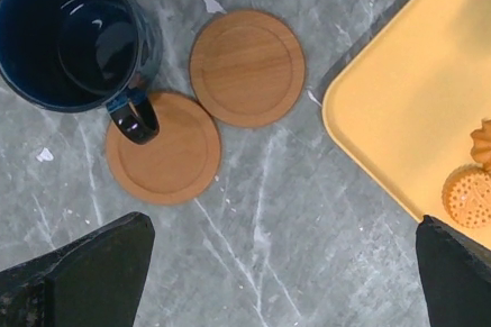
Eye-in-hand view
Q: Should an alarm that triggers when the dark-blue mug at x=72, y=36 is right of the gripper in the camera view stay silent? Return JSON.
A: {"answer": "yes"}
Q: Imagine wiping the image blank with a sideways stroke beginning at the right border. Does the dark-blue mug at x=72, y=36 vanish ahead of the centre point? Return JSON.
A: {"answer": "no"}
